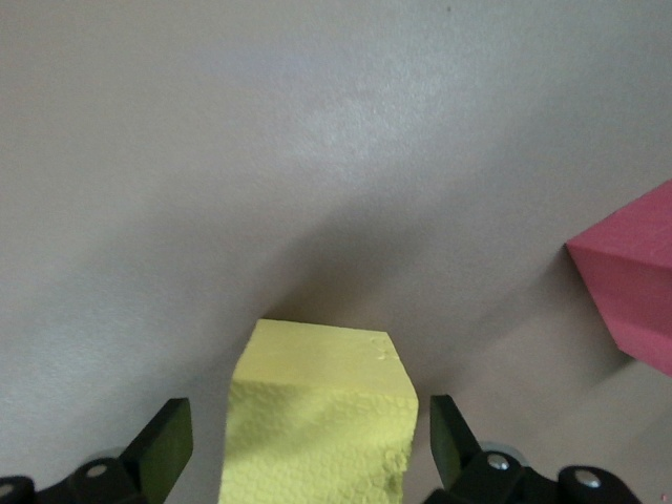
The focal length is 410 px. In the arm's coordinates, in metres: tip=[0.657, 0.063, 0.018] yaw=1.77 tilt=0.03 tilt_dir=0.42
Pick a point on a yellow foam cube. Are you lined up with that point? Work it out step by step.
Yellow foam cube: at (320, 424)
Where the gripper would land: (311, 401)
Error right in the picture ≈ 0.005 m
Error up in the picture ≈ 0.013 m (as if seen from straight overhead; perspective puts the point's pixel below the landing spot)
Picture right, in the arm's axes = (cos(yaw), sin(yaw)) = (cos(1.77), sin(1.77)) = (-0.198, 0.980)
Picture up, in the arm's axes = (-sin(yaw), cos(yaw)) = (-0.980, -0.198)
Move = error right × picture right + error up × picture up = 0.005 × (-0.198, 0.980) + 0.013 × (-0.980, -0.198) = (-0.014, 0.002) m
Goal = tip + move = (0.657, 0.063) + (-0.014, 0.002) = (0.643, 0.065) m
Length of the move = √((-0.014)² + 0.002²) = 0.014 m
Lined up (within 0.02 m)? 0.014 < 0.02, so yes
